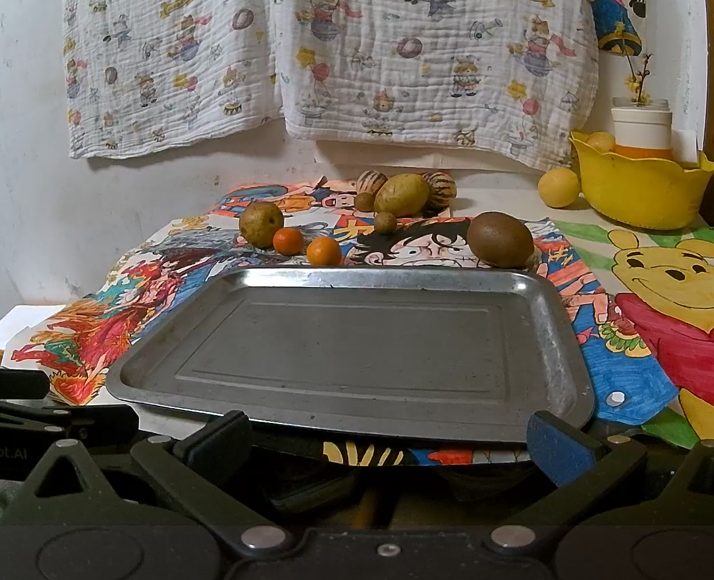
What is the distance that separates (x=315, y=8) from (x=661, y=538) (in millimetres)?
651

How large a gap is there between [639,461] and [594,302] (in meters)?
0.243

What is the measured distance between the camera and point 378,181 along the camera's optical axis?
57.6cm

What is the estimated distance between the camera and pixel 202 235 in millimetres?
531

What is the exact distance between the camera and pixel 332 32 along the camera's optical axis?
1.750 feet

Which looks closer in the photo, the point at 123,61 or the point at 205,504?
the point at 205,504

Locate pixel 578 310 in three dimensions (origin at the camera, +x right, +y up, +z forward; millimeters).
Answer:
(161, -14, 282)

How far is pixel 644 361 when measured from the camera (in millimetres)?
197

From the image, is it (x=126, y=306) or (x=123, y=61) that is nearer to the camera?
(x=126, y=306)

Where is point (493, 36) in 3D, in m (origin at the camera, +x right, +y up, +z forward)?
(0.184, 0.362, 0.501)

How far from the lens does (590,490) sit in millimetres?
61

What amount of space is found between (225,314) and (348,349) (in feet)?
0.413

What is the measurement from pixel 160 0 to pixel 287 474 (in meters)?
0.779

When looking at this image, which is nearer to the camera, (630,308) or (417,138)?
(630,308)

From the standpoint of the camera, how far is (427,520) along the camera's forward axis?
185 millimetres

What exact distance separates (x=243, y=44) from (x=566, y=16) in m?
0.478

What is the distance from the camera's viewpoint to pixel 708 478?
61 mm

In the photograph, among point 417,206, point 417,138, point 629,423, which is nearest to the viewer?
point 629,423

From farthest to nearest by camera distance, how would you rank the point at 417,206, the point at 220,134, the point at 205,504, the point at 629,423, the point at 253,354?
the point at 220,134 → the point at 417,206 → the point at 253,354 → the point at 629,423 → the point at 205,504

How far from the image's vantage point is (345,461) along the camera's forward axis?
0.205 m

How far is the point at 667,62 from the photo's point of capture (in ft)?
1.509

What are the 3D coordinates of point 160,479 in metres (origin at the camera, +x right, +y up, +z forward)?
(-0.038, -0.035, 0.069)

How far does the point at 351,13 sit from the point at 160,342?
51.4cm
